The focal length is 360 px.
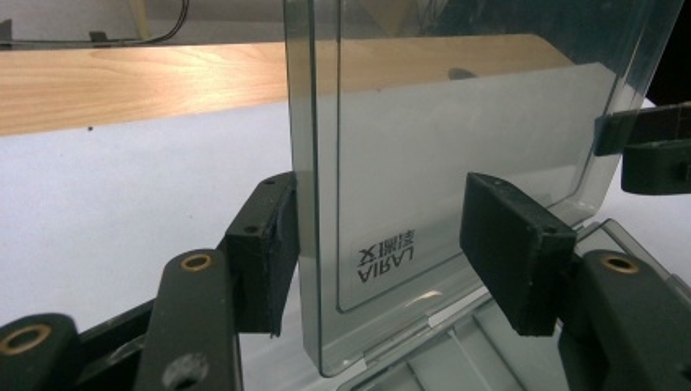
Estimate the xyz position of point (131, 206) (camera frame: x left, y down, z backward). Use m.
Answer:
(0.105, 0.005, -0.172)

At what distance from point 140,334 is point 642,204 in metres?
0.381

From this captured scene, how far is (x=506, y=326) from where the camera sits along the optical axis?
19.1 centimetres

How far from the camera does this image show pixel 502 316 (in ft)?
0.636

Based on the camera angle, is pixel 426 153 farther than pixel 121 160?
No

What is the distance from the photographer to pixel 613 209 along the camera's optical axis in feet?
0.947

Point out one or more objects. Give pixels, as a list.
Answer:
- clear lid (455,163)

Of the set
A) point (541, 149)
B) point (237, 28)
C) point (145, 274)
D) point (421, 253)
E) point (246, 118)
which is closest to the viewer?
point (421, 253)

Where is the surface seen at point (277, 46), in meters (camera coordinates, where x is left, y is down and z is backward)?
(0.063, -0.139, -0.328)

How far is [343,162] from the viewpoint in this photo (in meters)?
0.090

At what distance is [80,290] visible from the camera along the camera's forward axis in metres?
0.145

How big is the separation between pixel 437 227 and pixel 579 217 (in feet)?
0.439

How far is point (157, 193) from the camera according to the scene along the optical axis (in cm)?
18.1

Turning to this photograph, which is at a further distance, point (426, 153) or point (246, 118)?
point (246, 118)

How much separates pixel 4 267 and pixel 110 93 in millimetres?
140

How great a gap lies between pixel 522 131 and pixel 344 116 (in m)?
0.111

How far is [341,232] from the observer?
0.096 metres

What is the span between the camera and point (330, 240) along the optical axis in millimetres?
95
